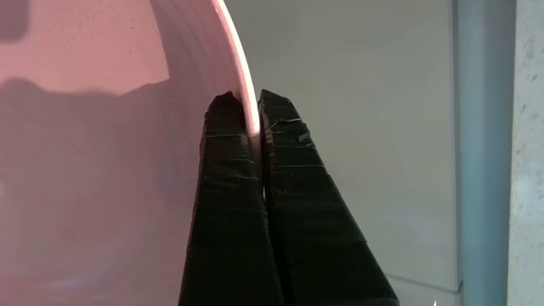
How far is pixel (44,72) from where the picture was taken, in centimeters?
about 16.5 centimeters
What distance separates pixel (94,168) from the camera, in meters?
about 0.168 meters
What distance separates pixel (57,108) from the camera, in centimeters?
about 16.8 centimeters
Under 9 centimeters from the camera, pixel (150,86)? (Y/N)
N
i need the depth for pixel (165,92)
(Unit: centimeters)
about 15.2 centimeters
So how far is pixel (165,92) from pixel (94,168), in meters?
about 0.048 meters
